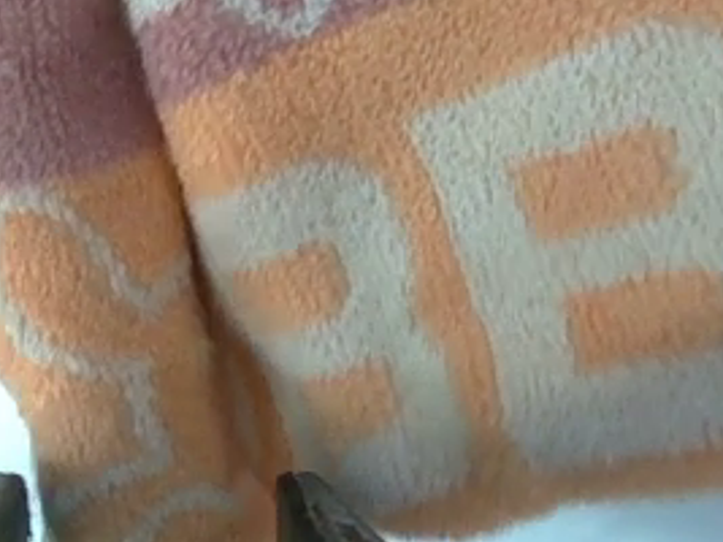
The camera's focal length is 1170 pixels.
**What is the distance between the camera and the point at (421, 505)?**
5.4 in

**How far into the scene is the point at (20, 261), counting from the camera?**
5.2 in

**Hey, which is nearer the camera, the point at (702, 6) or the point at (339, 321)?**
the point at (702, 6)

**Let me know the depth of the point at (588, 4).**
4.6 in

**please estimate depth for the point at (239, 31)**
5.1 in

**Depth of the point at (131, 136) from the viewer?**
5.3 in

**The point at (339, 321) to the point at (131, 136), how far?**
1.3 in

